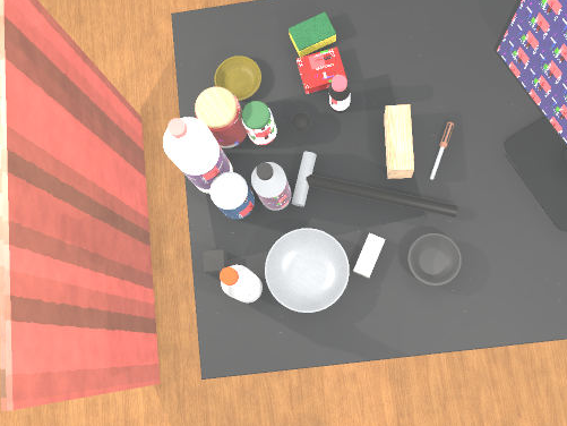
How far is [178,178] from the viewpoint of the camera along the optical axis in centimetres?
211.0

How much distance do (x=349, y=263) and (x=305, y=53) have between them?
457 millimetres

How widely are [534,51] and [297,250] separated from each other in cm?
57.6

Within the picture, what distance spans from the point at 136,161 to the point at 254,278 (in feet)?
2.944

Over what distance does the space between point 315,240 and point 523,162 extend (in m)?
0.443

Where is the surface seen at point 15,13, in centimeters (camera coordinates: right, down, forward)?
(-51.6, -38.4, 130.9)

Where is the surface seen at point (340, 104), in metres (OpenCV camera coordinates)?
(0.115, -0.219, 1.395)

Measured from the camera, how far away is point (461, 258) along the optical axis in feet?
4.360

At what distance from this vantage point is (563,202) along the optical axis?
4.457 ft

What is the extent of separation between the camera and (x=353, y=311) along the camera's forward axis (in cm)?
136.5

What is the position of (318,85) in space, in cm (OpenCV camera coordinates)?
(7.3, -26.5, 143.0)

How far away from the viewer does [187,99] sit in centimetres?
148.3

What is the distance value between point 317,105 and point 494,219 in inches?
16.77

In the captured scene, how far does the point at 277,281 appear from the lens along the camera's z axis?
137.0 cm

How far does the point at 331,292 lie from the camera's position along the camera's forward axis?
135.6 centimetres

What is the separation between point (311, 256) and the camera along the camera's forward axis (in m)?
1.388

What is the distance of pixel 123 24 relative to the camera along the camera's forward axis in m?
2.229
